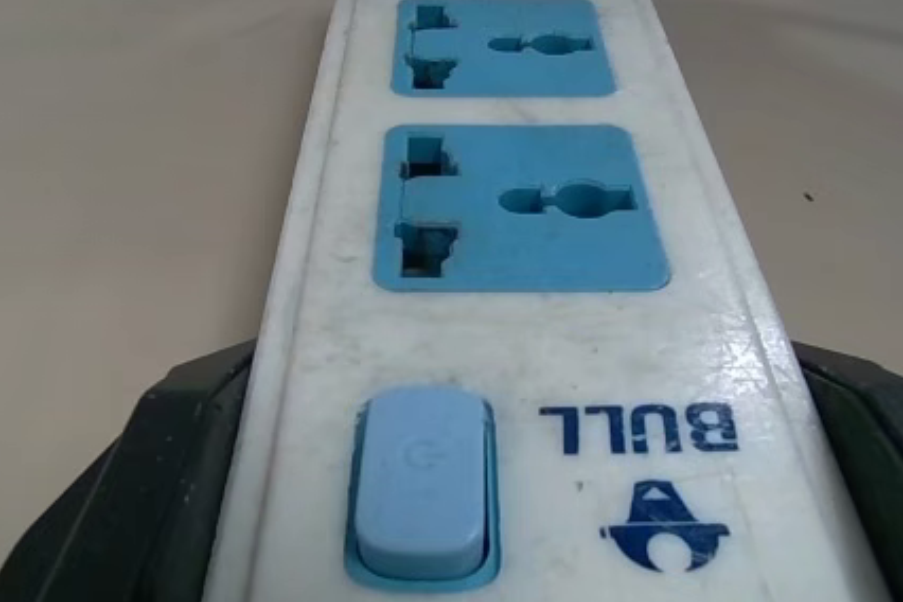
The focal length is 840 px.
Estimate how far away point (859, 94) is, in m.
0.179
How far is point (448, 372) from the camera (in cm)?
8.2
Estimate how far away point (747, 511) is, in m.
0.070
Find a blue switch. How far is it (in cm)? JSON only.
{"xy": [420, 520], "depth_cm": 6.8}
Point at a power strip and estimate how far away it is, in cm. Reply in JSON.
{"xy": [543, 535], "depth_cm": 7.0}
